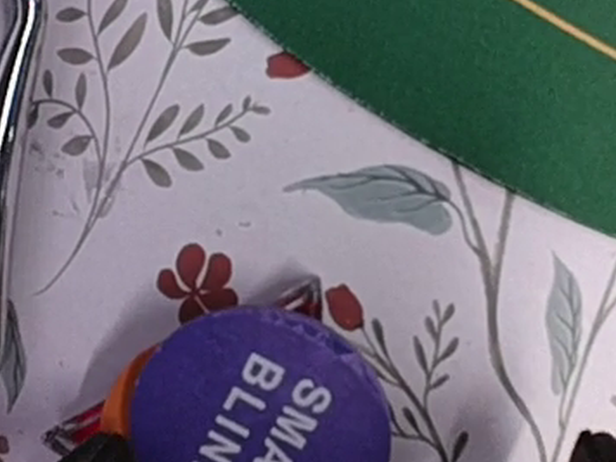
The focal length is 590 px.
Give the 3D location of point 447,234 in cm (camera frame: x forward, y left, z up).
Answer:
(11.3, -2.7, -0.1)

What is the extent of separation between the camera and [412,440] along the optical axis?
0.115m

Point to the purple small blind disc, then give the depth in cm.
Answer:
[258, 429], 9.7 cm

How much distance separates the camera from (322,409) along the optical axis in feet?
0.317

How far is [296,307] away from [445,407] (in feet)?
0.120

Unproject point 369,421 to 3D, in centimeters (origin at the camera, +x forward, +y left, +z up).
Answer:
(9.7, -1.0, -3.2)

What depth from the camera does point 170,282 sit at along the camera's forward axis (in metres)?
0.117

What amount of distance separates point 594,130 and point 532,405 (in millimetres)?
58

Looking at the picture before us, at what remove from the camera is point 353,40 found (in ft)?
0.362

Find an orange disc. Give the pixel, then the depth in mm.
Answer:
(120,424), 102 mm

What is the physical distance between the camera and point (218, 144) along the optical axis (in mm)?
115

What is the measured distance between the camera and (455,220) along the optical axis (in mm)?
113

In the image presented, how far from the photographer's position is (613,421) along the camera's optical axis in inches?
4.41

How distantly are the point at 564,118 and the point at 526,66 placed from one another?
1.3 centimetres

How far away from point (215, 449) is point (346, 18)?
8.4 centimetres

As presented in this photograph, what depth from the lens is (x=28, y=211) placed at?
0.118 metres
